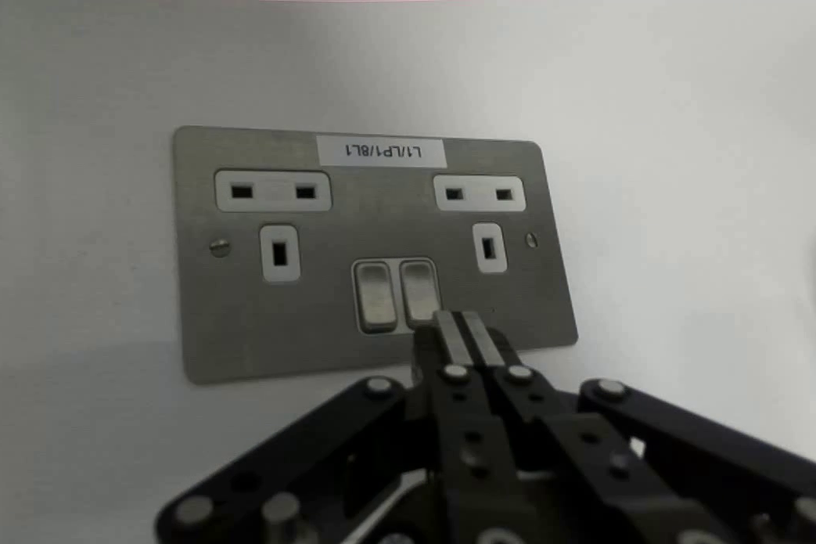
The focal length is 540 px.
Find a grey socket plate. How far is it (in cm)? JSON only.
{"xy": [263, 329], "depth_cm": 17.2}
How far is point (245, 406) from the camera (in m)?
0.166
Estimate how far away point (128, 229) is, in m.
0.168
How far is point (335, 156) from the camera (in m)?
0.195
